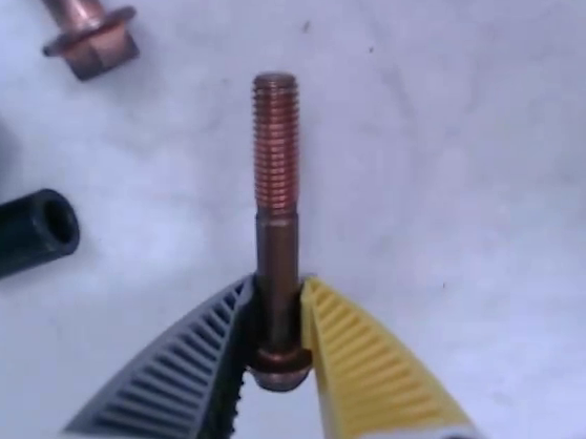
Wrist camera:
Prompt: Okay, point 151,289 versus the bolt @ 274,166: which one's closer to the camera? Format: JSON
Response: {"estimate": "bolt @ 274,166"}

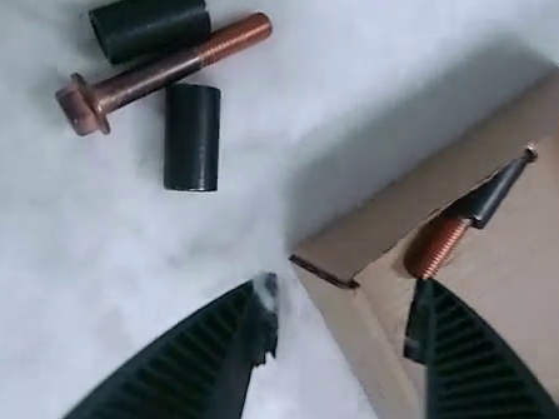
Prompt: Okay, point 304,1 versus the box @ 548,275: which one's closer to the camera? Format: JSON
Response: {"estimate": "point 304,1"}

